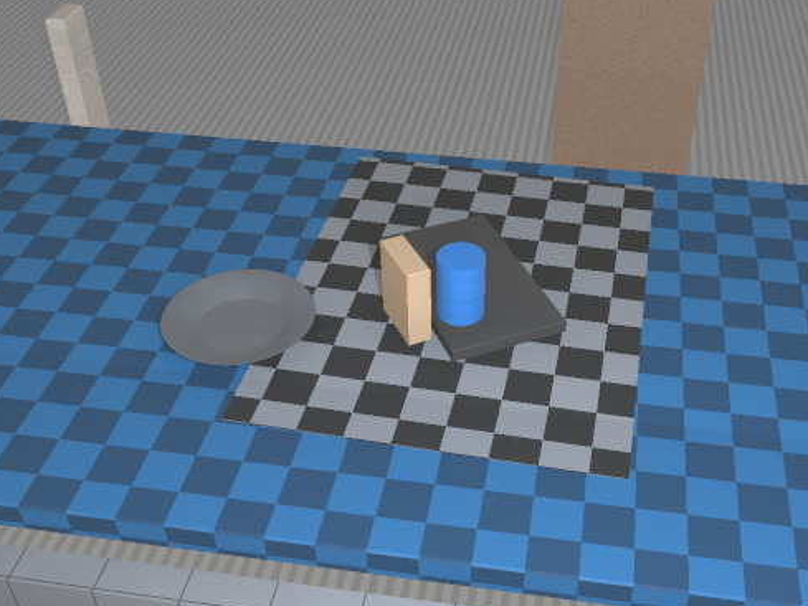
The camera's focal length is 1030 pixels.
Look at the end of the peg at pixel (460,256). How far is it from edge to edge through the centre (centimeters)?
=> 4.5
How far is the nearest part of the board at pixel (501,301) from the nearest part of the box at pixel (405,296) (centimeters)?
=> 0.6
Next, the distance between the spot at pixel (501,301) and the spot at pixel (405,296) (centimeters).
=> 10.9
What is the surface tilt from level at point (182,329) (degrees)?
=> 22
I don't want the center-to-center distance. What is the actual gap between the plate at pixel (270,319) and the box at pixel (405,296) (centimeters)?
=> 6.4
